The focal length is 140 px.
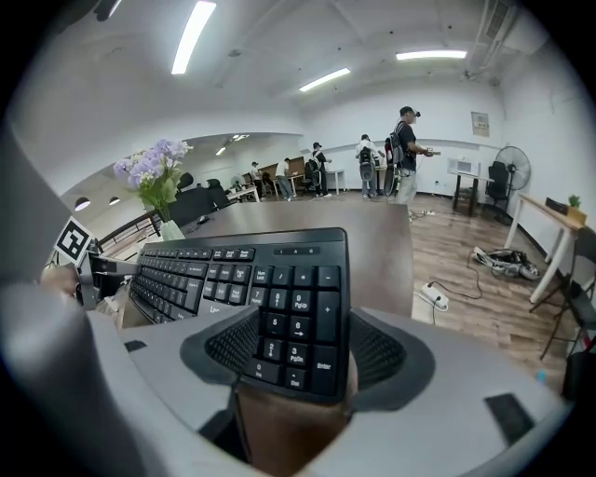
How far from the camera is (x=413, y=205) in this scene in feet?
8.00

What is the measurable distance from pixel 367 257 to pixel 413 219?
2.34 meters

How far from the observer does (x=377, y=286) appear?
18.9 centimetres

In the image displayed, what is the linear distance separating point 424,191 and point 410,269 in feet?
13.78

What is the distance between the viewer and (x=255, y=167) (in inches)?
200.40

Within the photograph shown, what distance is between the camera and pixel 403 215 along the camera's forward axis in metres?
0.38

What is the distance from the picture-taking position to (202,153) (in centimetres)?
525.0

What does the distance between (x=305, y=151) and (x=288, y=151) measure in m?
0.90

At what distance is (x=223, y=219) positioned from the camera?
718 millimetres

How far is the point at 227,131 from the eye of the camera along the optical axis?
251.7 cm

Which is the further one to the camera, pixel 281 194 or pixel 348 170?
pixel 281 194

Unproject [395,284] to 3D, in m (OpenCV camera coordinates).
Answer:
(0.142, 0.068, 0.183)

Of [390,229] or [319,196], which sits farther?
[319,196]

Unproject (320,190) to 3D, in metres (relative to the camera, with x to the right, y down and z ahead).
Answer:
(0.602, -1.473, 4.090)

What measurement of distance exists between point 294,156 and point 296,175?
2.519ft

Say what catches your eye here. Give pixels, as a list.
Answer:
- keyboard [243,271]

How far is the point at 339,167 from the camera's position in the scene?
13.527 ft

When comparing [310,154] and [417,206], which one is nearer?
[417,206]
